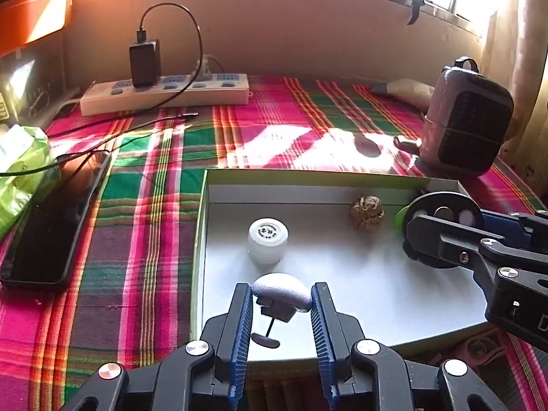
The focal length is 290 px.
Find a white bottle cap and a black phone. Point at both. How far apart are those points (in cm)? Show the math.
White bottle cap: at (269, 234), depth ≈ 19.6 cm
Black phone: at (40, 255), depth ≈ 16.7 cm
Difference in the image plane ≈ 17.8 cm
Depth difference = 19.6 − 16.7 = 2.9 cm
Straight-line distance = √(difference in the image plane² + depth difference²) = √(17.8² + 2.9²) = 18.0 cm
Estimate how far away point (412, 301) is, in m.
0.19
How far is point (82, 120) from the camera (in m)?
0.33
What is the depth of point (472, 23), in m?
0.46
